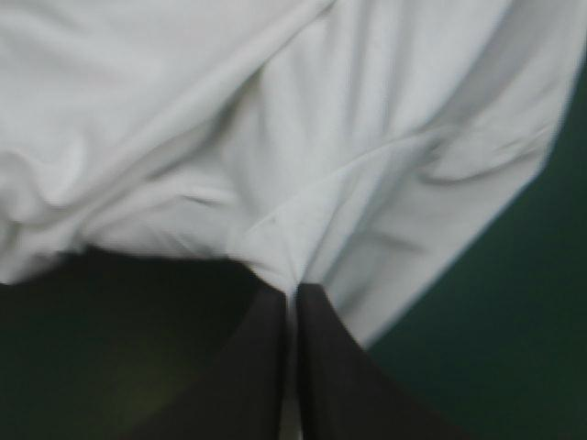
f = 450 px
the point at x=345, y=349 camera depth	84 millimetres.
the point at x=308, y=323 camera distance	94 millimetres.
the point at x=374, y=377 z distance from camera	76 millimetres.
